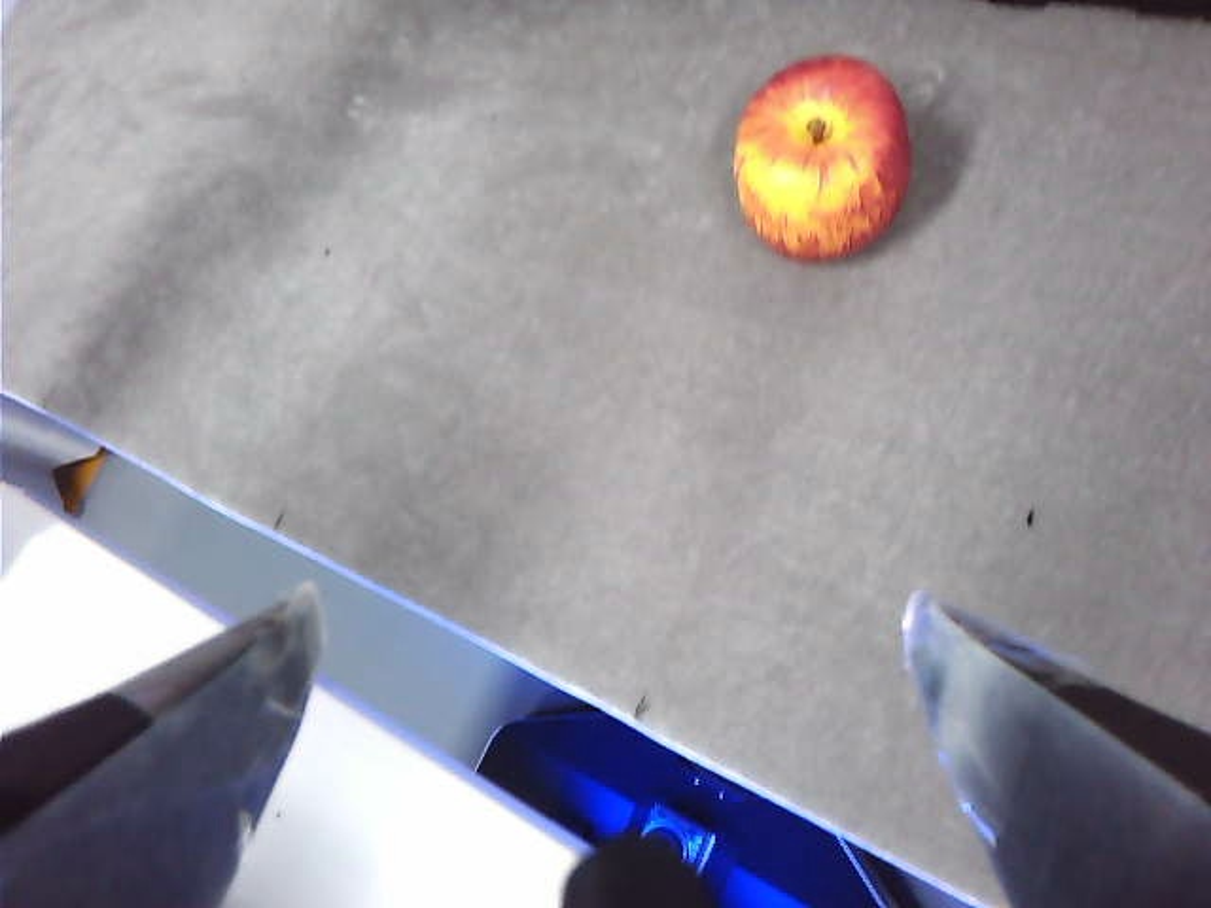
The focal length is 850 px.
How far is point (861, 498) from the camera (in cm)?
33.4
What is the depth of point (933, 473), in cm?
32.7
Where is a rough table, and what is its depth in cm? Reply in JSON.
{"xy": [475, 341], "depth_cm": 42.9}
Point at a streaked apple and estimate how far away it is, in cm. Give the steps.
Pixel: (824, 156)
Opposite edges: (803, 62), (839, 255)
Apparent span = √((839 − 803)² + (255 − 62)²) = 196 px
Physical span ≈ 7.5 cm
Distance from the camera = focal length × physical span / apparent span = 850 × 7.5 / 196 = 32.5 cm
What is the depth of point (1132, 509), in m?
0.298
